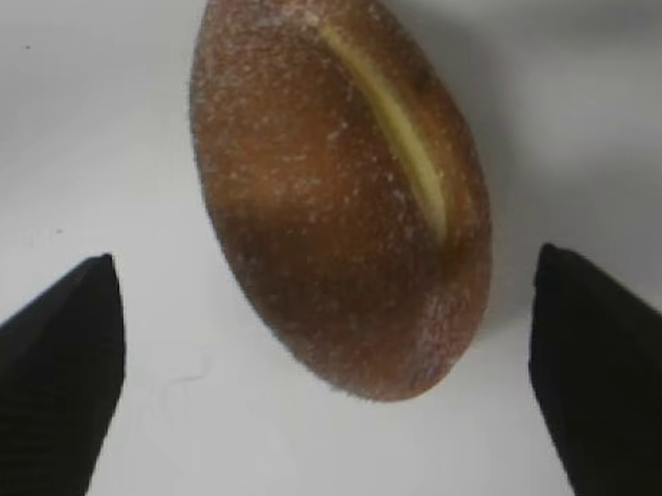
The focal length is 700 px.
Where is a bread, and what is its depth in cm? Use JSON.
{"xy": [345, 190], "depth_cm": 14.2}
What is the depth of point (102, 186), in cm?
20.9
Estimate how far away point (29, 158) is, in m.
0.21
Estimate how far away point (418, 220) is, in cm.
14.7
